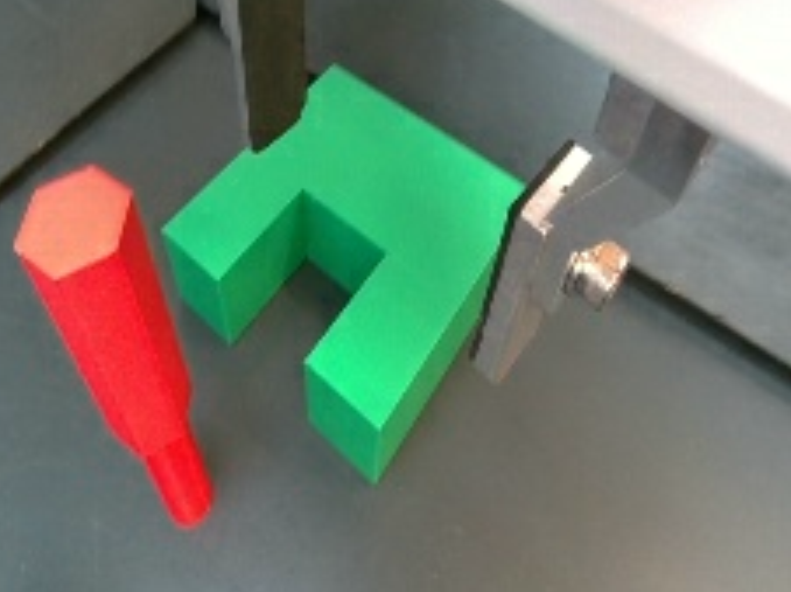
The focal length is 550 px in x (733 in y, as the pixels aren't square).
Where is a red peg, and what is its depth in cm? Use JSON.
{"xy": [82, 243], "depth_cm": 10.3}
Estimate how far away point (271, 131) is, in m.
0.173
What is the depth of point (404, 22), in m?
0.259
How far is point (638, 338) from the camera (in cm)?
21.7
